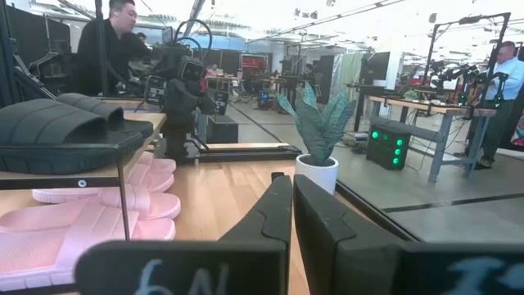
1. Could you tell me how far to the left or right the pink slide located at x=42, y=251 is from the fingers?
Left 11.4 inches.
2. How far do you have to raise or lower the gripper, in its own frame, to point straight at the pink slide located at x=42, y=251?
Down 7.4 inches.
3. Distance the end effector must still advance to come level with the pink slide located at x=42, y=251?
6.7 inches.
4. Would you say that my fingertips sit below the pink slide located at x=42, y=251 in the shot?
No.
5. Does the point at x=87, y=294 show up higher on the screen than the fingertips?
No.
